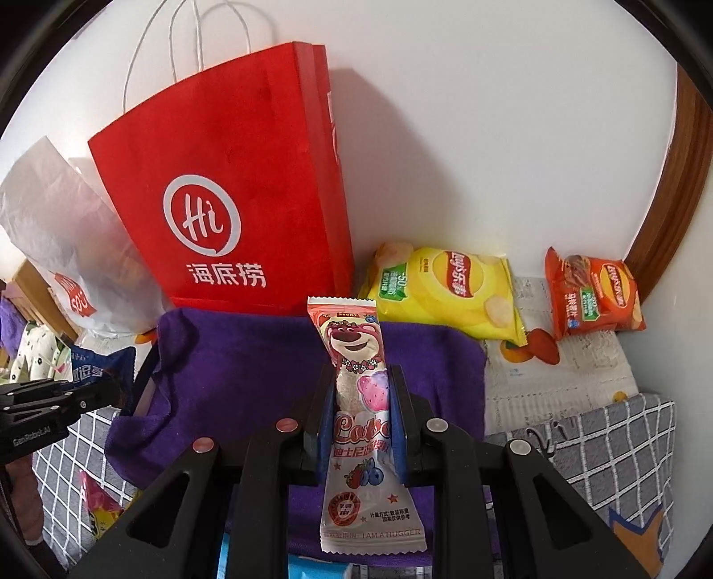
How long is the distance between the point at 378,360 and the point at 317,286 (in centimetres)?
13.8

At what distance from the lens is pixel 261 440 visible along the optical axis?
2.73 inches

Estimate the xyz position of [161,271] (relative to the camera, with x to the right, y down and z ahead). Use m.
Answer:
(-0.225, -0.037, 0.248)

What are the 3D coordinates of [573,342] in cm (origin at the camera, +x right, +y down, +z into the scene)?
(26.6, 4.9, 26.7)

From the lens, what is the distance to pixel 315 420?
81 mm

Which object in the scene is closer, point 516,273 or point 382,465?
point 382,465

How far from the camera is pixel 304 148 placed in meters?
0.14

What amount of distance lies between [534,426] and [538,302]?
0.18 metres

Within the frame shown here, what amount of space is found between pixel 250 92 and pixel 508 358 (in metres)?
0.32

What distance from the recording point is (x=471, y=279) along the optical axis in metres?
0.28

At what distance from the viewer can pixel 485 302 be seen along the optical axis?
0.27 metres

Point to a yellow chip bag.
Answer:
(446, 285)

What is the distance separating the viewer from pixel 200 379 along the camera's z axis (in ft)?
0.83

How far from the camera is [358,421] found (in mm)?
99

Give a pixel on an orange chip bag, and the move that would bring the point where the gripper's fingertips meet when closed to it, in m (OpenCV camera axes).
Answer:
(593, 294), offset (0.294, -0.048, 0.129)

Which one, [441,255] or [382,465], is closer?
[382,465]

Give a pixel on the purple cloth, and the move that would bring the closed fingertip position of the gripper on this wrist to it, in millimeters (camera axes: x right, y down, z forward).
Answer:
(250,378), offset (-114, 40, 126)

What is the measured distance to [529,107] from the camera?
184 mm

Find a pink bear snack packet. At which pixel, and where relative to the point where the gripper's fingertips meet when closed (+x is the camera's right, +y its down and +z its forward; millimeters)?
(361, 401), offset (-1, 2, -26)

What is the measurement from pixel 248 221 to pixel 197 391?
18.7cm

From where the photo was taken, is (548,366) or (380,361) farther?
(548,366)
